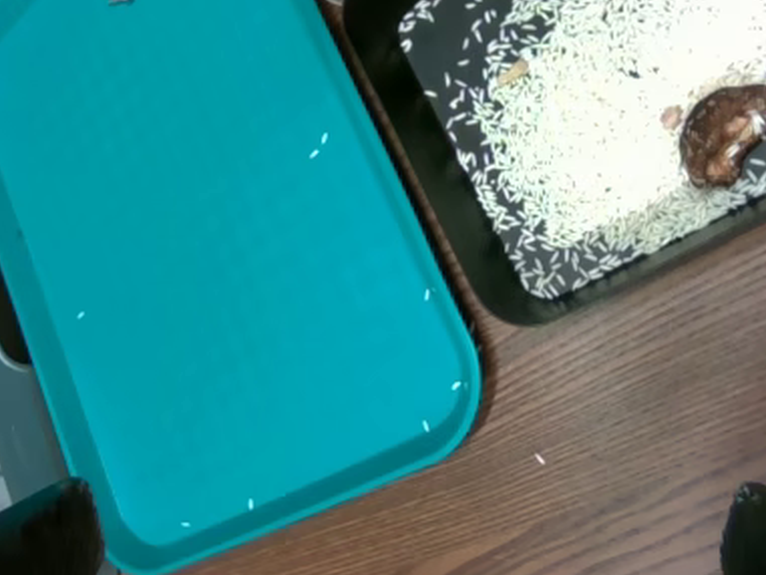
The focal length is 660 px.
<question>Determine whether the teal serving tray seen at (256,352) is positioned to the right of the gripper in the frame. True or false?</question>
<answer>false</answer>
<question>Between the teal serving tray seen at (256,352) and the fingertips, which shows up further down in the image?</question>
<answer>the fingertips</answer>
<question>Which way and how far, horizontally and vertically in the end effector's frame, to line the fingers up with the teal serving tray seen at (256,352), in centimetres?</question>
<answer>left 9.1 centimetres / down 12.9 centimetres</answer>
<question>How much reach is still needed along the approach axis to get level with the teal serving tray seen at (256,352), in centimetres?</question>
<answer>25.9 centimetres</answer>
